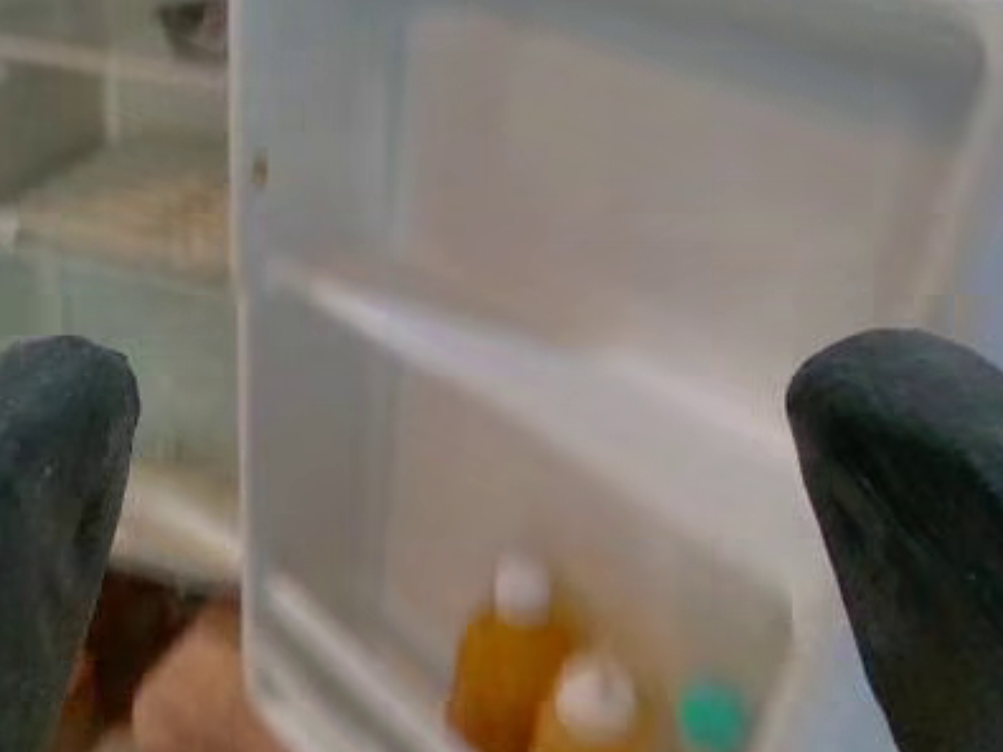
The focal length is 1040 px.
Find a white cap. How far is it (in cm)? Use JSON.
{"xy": [524, 590], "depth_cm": 53.3}
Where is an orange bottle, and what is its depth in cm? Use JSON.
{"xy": [519, 641], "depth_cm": 53.0}
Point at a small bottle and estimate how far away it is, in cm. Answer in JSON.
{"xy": [592, 743], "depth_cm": 49.8}
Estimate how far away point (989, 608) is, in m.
0.071
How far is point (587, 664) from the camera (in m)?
0.517
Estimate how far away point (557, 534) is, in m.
0.520
